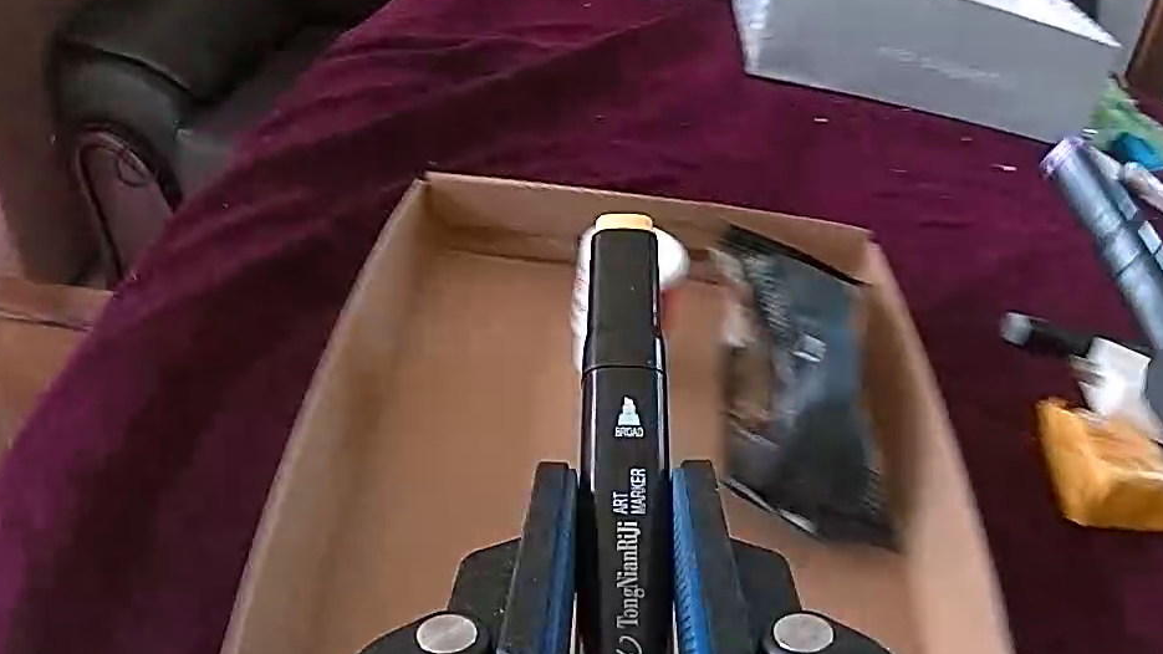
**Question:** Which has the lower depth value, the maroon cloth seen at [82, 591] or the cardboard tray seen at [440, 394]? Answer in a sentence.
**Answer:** For the maroon cloth seen at [82, 591] versus the cardboard tray seen at [440, 394], closer to the camera is the maroon cloth.

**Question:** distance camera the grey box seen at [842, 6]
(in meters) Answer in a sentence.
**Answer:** Along the camera's viewing axis, the grey box seen at [842, 6] is 0.471 meters out.

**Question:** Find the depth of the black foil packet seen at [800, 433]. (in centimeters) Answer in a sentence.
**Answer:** The black foil packet seen at [800, 433] appears at a camera distance of 24.1 centimeters.

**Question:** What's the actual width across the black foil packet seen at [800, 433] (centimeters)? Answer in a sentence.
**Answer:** A grasp on the black foil packet seen at [800, 433] requires a jaw opening of about 4.6 centimeters.

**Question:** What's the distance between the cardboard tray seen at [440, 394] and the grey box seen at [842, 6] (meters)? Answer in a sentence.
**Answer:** The 3D distance between the cardboard tray seen at [440, 394] and the grey box seen at [842, 6] comes to 0.376 meters.

